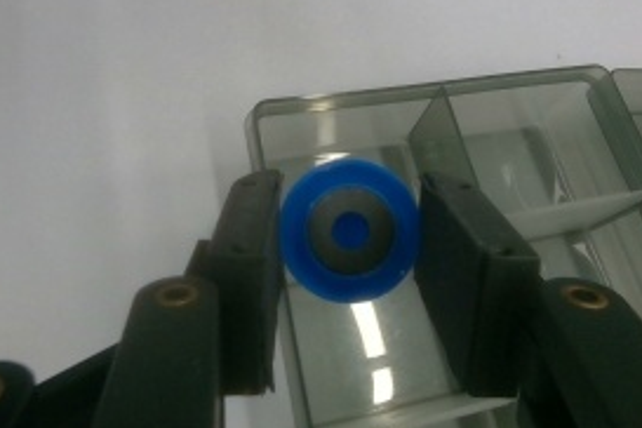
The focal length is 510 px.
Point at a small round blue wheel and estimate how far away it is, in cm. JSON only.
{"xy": [349, 208], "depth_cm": 9.3}
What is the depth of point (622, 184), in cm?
18.2
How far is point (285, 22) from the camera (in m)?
0.227
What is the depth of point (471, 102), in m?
0.185
